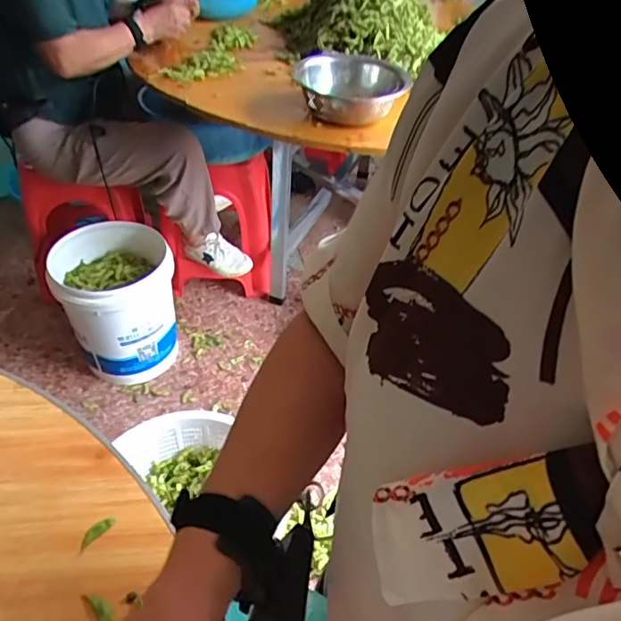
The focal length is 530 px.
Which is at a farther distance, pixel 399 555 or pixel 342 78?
pixel 342 78

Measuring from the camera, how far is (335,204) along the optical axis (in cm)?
212.1

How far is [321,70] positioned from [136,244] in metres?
0.727

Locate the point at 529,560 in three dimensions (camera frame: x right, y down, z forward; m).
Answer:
(0.073, 0.083, 0.177)

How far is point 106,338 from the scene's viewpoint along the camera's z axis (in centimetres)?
138.2

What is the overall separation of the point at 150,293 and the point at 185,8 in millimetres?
712

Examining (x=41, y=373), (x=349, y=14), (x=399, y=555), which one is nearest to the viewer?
(x=399, y=555)

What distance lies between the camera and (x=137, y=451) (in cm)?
118.5

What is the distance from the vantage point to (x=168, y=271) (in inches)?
54.54

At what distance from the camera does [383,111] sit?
3.500ft

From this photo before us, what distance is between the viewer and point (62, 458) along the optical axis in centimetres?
54.1

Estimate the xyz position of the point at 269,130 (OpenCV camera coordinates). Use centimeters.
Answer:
(-8.2, -36.5, 107.8)

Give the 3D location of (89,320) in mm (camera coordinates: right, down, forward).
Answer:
(-550, 26, 1322)

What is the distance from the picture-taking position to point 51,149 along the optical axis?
137.0 centimetres

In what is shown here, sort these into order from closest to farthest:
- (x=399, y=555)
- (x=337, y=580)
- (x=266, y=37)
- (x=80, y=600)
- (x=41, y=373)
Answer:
(x=399, y=555), (x=337, y=580), (x=80, y=600), (x=266, y=37), (x=41, y=373)

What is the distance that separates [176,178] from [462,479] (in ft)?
4.277

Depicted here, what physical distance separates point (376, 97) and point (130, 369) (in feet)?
3.226

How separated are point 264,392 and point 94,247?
1.279 meters

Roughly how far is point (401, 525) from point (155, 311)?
4.276 ft

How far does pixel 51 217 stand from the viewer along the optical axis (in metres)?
1.646

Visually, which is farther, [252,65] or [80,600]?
[252,65]

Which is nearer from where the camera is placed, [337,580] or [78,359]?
[337,580]

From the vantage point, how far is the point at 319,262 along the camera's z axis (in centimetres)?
200.9
